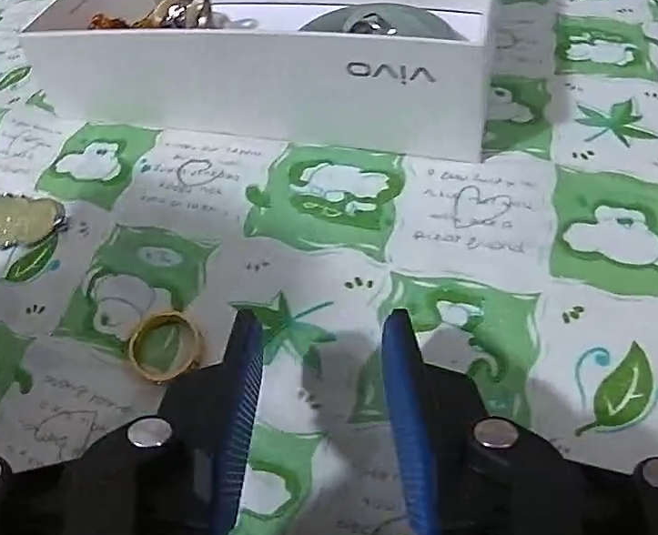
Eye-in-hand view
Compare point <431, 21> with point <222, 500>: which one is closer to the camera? Point <222, 500>
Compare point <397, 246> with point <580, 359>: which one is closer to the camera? Point <580, 359>
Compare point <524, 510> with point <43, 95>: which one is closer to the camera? Point <524, 510>
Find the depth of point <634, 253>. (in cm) 14.2cm
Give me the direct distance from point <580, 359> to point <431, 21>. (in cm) 14.3cm
